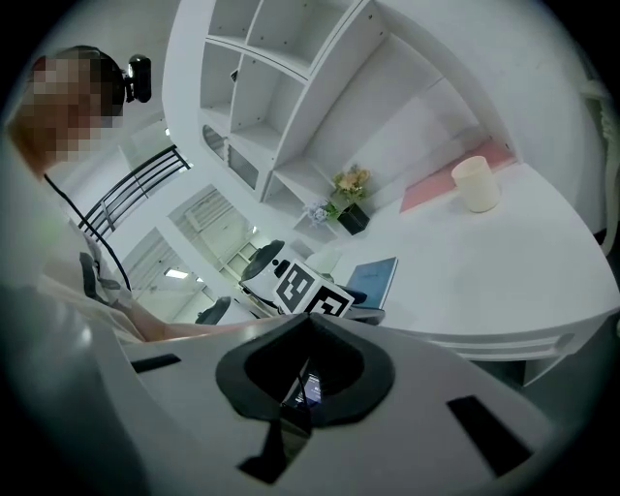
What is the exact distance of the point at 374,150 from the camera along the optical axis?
545mm

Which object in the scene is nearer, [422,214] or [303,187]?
[422,214]

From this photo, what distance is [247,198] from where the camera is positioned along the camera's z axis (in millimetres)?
1530

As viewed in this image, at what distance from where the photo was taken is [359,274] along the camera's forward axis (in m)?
0.418

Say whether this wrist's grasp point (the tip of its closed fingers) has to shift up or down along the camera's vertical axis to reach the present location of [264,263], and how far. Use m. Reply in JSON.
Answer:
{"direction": "down", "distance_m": 0.100}

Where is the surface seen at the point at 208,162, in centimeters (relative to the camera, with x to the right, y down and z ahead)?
(-127.4, -104.4, 148.3)

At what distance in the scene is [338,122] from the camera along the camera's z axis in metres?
0.534

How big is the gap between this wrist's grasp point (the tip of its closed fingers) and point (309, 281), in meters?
0.069

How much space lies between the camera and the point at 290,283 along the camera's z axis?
19.6 centimetres

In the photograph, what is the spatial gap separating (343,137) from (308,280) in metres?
0.687

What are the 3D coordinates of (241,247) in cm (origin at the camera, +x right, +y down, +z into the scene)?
(-200.7, 6.2, 406.2)

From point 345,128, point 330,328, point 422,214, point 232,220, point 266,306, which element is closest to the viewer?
point 330,328

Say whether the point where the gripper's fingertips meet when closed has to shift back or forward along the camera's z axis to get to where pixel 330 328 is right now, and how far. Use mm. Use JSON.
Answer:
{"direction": "back", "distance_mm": 26}

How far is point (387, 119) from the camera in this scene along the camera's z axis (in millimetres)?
426

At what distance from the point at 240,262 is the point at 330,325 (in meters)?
4.413

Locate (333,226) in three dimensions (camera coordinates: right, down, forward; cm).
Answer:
(11.3, -9.3, 70.4)

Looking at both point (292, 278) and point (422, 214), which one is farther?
point (422, 214)

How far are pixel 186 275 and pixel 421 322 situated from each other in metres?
4.685

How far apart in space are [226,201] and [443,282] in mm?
3493

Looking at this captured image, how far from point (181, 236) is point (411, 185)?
91.79 inches

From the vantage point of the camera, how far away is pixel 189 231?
7.983ft

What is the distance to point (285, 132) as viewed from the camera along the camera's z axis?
0.450 metres

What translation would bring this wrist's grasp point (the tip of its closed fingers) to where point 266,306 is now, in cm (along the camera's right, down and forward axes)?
(-40.3, 52.4, 118.9)

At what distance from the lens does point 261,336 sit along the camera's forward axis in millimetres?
72

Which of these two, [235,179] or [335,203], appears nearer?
[335,203]

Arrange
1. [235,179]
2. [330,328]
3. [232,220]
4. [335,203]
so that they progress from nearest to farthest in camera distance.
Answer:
[330,328] < [335,203] < [235,179] < [232,220]

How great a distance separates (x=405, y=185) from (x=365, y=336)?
700mm
